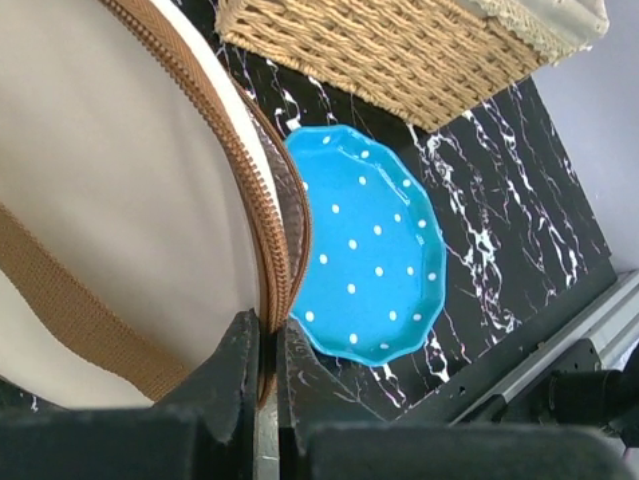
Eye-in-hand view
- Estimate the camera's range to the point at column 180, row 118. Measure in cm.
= 11.8
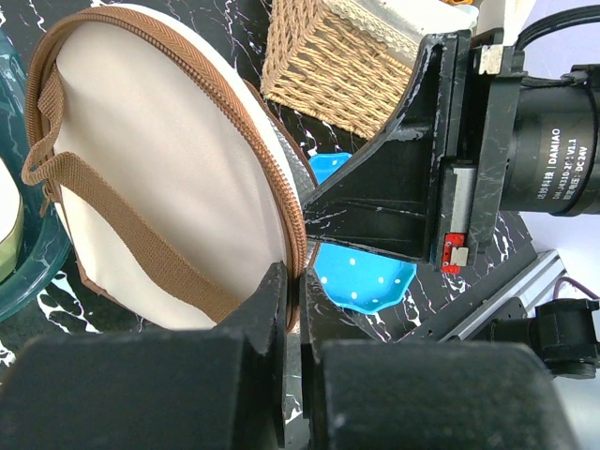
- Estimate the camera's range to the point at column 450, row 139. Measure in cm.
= 15.2
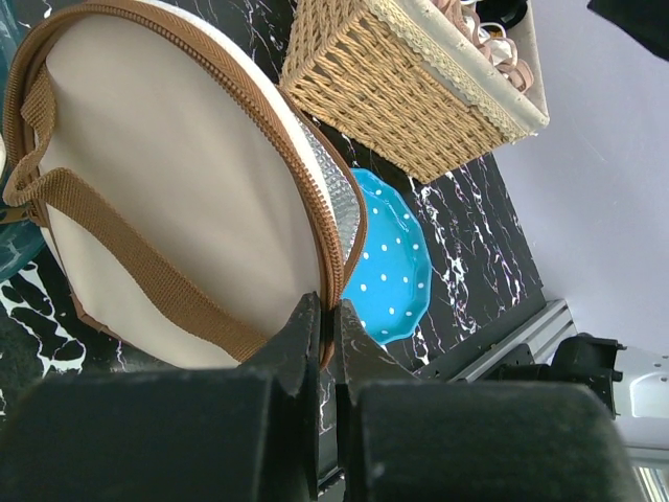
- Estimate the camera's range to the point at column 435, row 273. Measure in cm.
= 54.2
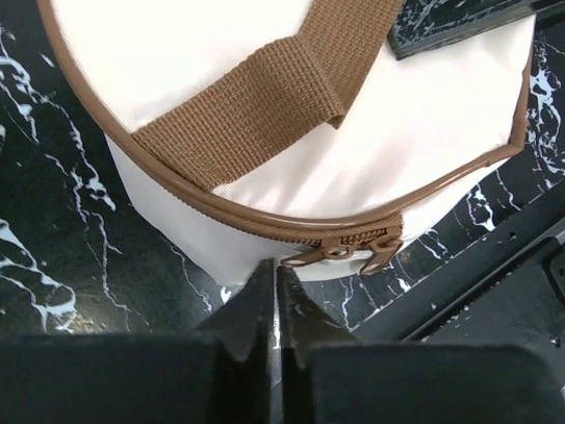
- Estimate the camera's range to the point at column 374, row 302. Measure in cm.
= 33.6
